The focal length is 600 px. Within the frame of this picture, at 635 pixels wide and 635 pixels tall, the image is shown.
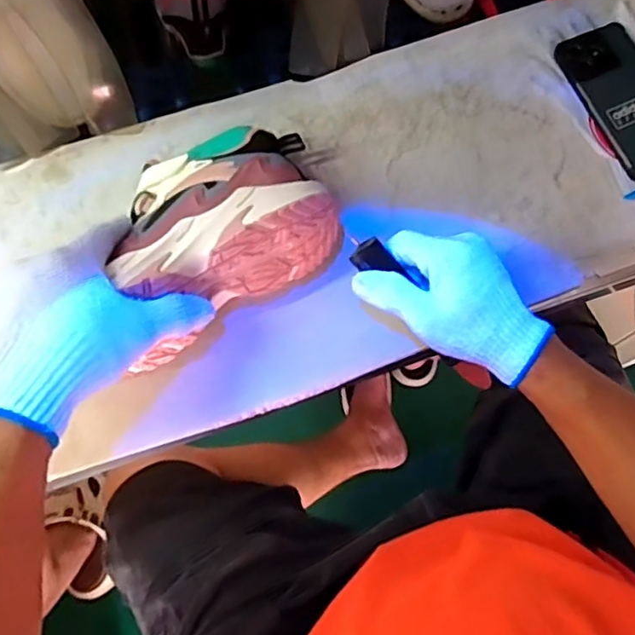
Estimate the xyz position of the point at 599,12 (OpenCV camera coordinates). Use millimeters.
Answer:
(291, -316, 542)

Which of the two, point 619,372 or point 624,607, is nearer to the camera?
point 624,607

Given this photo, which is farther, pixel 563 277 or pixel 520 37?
pixel 520 37

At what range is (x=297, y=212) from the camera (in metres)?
0.45

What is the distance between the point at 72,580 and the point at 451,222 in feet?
3.14

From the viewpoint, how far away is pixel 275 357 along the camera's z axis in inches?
20.60

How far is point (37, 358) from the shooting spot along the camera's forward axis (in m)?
0.40

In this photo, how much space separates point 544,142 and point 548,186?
0.151ft

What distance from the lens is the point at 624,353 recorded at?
832 millimetres

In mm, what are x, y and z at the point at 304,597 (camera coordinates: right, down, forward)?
(-3, 242, 583)

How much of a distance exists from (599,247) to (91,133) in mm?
500

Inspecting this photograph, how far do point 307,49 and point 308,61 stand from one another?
15 millimetres

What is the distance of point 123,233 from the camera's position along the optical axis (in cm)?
48.5

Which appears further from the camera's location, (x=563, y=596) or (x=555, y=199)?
(x=555, y=199)

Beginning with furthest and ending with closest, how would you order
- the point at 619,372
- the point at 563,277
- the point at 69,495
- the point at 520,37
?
the point at 69,495 → the point at 619,372 → the point at 520,37 → the point at 563,277

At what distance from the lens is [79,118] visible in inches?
23.77

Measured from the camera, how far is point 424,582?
46.1 centimetres

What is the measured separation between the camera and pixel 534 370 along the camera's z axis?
439 millimetres

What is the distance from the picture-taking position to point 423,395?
111.7cm

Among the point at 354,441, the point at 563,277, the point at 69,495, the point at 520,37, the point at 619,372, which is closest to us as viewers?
the point at 563,277

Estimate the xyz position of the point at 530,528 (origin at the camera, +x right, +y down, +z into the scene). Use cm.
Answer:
(18.5, 17.5, 51.1)

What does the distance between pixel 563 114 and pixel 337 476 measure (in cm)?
67.0

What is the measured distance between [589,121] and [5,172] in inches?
21.88
